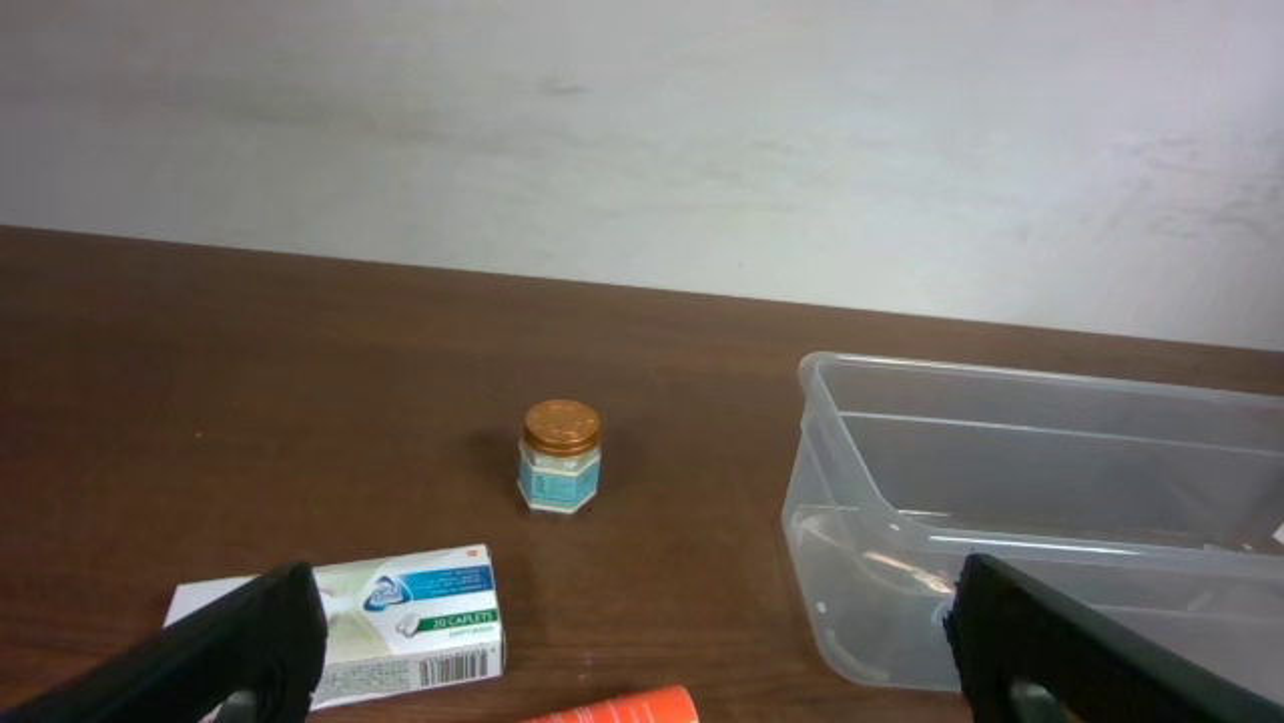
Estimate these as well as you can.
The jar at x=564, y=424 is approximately 1.6 in in width.
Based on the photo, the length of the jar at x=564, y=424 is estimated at 2.3 in.
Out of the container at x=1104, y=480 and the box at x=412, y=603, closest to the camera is the box.
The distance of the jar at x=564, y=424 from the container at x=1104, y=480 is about 12.3 in.
